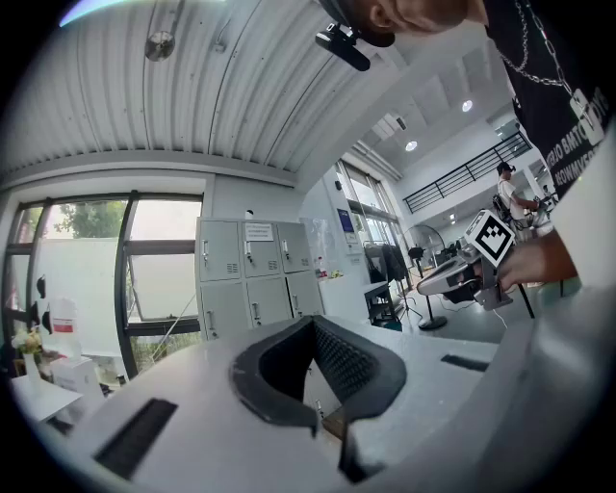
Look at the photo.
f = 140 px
Now determine: the spot at pixel (261,144) or the spot at pixel (225,274), which is farther from the camera?
Looks like the spot at pixel (261,144).

how about the spot at pixel (357,187), is it farther than 9 feet from the camera
yes

Of the spot at pixel (346,187) and the spot at pixel (356,151), which is a longer way from the camera?
I think the spot at pixel (356,151).

How far away does the spot at pixel (377,339) sit from the point where this was shot?
Approximately 0.2 feet.

What's the z-distance of the spot at pixel (189,246) from the camera?
Estimated at 4.5 feet.

